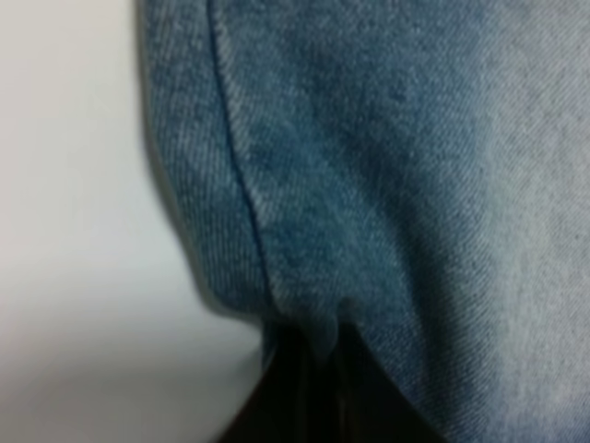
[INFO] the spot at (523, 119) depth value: 0.120 meters
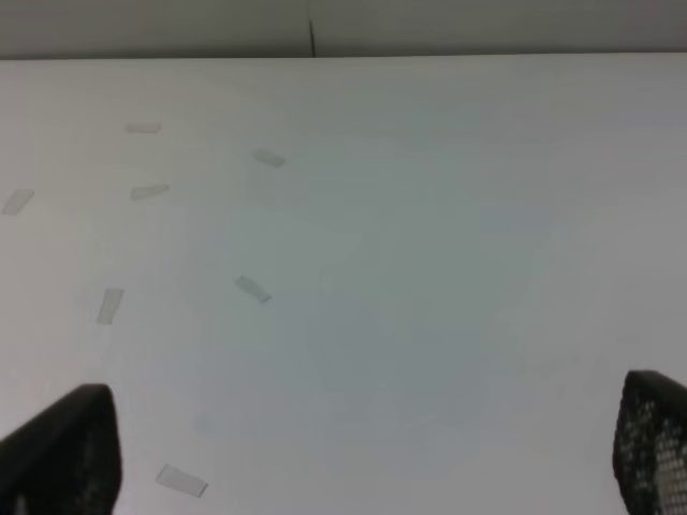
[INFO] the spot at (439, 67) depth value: 0.659 meters
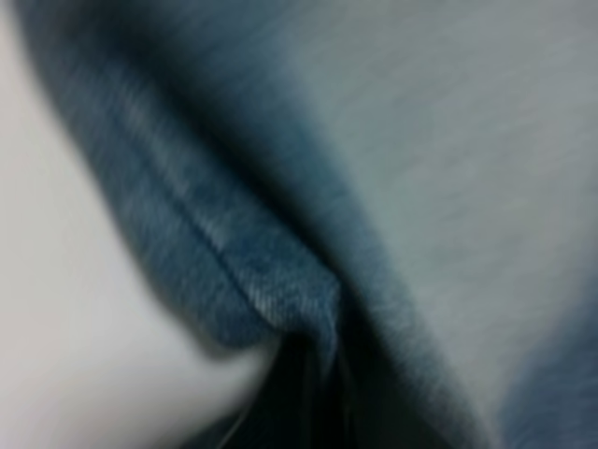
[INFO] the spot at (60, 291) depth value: 0.121 meters
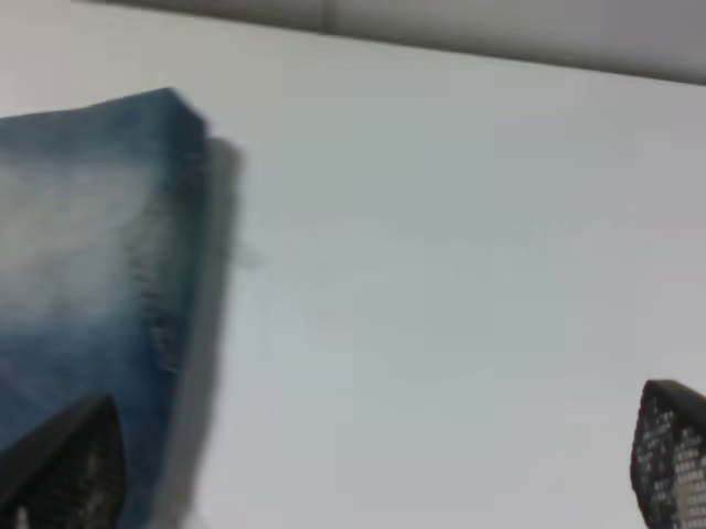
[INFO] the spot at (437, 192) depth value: 0.417 meters
